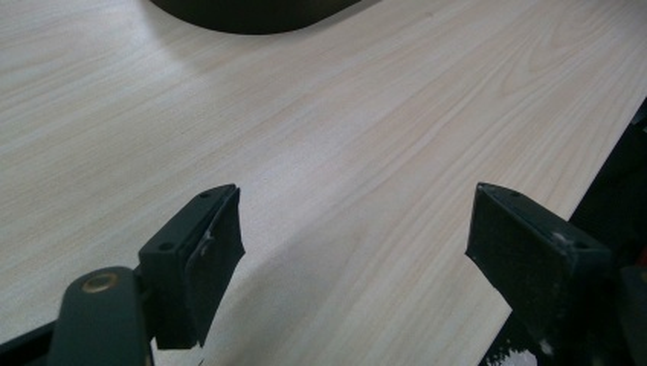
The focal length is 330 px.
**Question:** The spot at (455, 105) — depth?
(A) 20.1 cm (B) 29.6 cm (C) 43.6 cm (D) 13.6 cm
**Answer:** (A) 20.1 cm

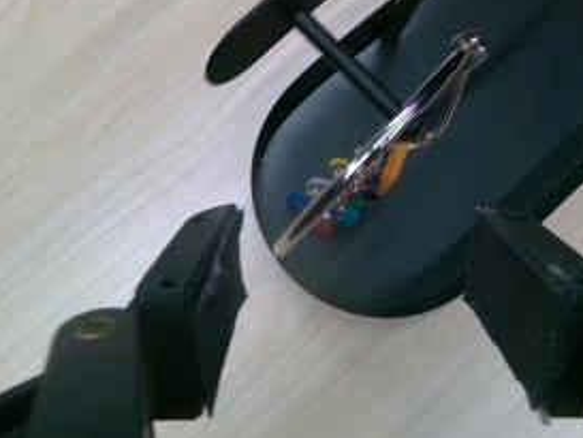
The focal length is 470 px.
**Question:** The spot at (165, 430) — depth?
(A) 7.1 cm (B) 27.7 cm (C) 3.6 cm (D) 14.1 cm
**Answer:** (B) 27.7 cm

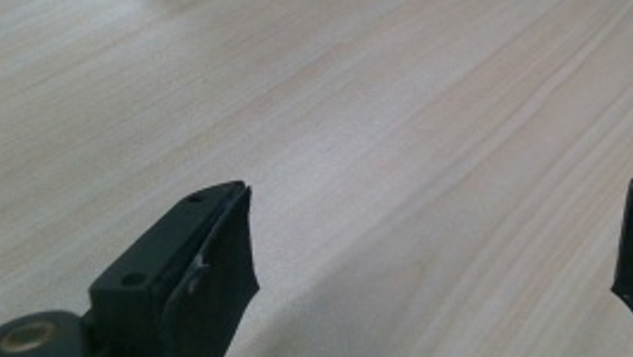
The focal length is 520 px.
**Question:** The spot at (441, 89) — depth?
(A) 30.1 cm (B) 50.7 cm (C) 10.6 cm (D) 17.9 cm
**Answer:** (D) 17.9 cm

